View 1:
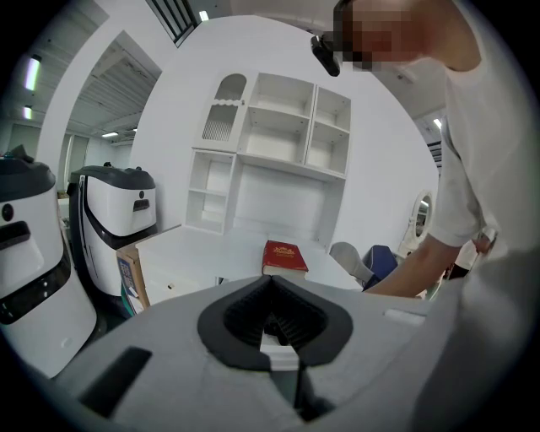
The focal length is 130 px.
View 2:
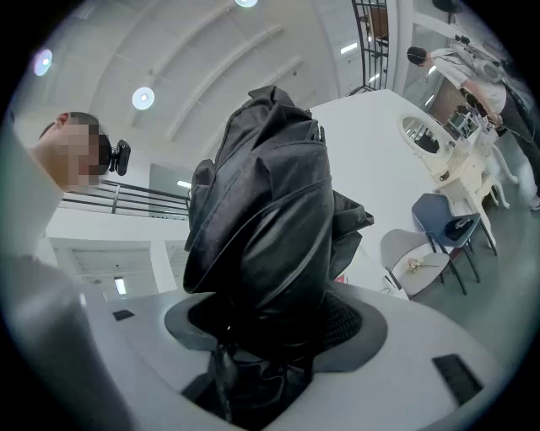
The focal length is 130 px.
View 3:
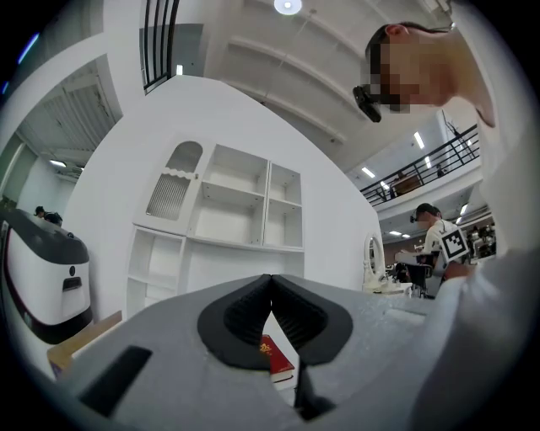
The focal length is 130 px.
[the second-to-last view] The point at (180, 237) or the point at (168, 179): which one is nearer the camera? point at (180, 237)
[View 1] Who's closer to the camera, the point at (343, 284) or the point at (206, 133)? point at (343, 284)
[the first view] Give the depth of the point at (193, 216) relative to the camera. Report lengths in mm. 849
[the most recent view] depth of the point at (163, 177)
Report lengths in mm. 577
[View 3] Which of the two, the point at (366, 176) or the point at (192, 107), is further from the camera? point at (366, 176)
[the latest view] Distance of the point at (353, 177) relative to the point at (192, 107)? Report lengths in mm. 6479
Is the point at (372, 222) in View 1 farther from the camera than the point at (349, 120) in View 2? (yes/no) No.
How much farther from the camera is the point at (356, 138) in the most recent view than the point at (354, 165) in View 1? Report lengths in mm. 3587
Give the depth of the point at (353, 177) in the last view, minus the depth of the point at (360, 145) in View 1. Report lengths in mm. 4395
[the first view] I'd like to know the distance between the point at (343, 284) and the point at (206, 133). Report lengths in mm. 1104
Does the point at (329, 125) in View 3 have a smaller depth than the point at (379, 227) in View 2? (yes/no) No.
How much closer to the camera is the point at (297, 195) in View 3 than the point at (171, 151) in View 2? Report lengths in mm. 2358
